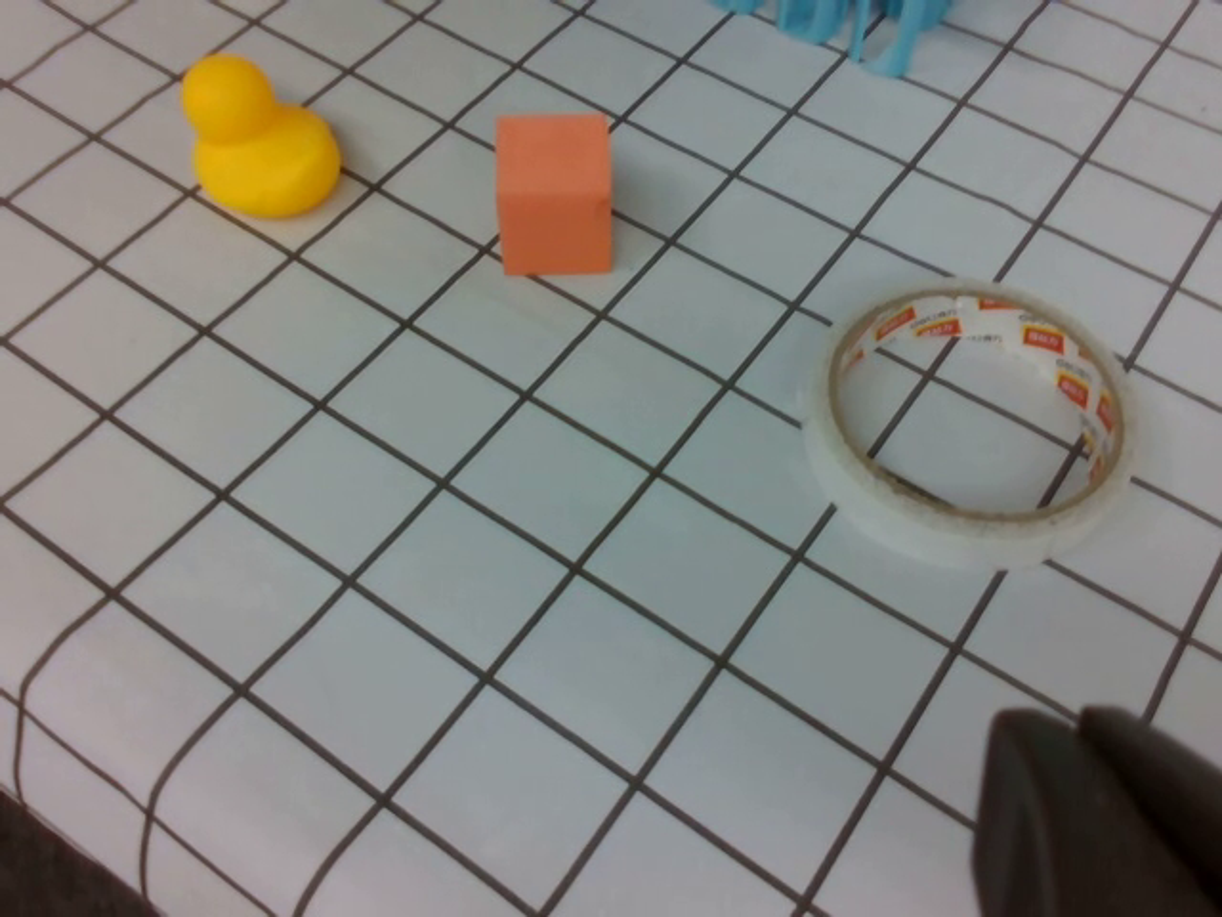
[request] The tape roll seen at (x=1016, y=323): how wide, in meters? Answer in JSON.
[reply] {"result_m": 0.093}
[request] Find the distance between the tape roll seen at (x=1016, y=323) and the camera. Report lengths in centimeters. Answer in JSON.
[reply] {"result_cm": 36.5}
